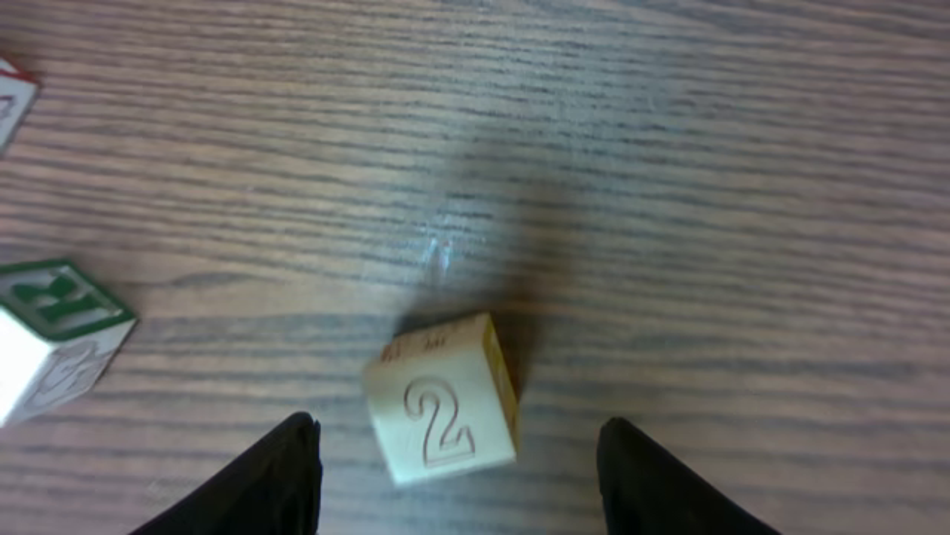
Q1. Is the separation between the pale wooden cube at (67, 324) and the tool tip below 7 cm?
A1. no

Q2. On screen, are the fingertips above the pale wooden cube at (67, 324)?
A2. no

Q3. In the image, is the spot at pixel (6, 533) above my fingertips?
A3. no

